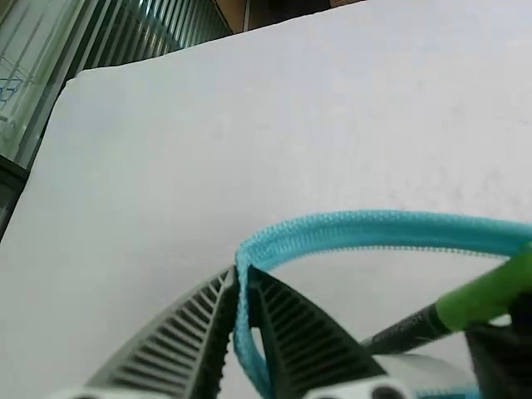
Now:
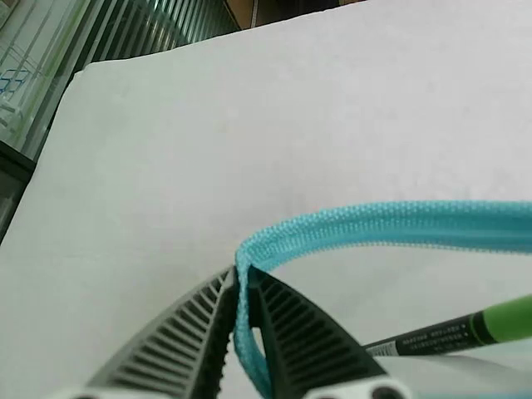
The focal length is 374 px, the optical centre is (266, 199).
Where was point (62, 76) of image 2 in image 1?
[54, 84]
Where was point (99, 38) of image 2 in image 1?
[91, 45]
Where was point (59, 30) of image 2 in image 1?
[50, 37]
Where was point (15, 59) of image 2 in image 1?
[6, 68]
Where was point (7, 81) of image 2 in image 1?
[1, 90]
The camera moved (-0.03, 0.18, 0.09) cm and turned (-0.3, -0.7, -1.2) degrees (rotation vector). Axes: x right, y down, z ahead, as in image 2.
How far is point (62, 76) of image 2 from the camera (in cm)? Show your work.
Match in image 1: (54, 84)
Lens distortion: small
Corrected for the turn = (54, 84) rotated by (0.3, 0.7, 1.2) degrees = (62, 78)
Parallax in y = 78 − 76 = 2 px, too small to triangulate
Depth by eye ≈ 55.0 cm
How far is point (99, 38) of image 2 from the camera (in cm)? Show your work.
Match in image 1: (91, 45)
Lens distortion: small
Corrected for the turn = (91, 45) rotated by (0.3, 0.7, 1.2) degrees = (99, 40)
Parallax in y = 40 − 38 = 2 px, too small to triangulate
Depth by eye ≈ 60.5 cm
